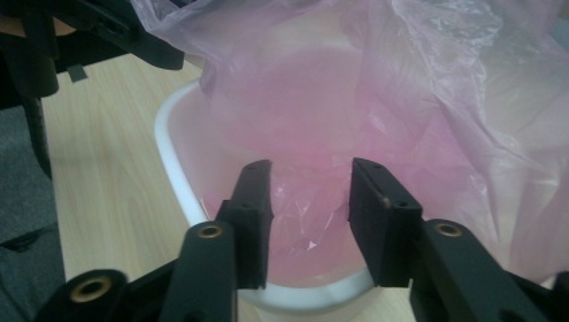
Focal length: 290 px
I want to know how far pixel (440, 242) is from the camera. Answer: 65 mm
Quick one: depth of pixel (112, 19)? Answer: 120 mm
Check whether the distance from the camera to pixel (61, 172) is below 600 mm. True or false? Answer: True
Compute the depth of pixel (31, 184) in camera coordinates. Answer: 1090 mm
What distance is pixel (35, 189) from the camera at? Answer: 1075 mm
Range to pixel (254, 271)? Answer: 73 mm
Tell me the distance from the camera to pixel (438, 231). Answer: 69 mm
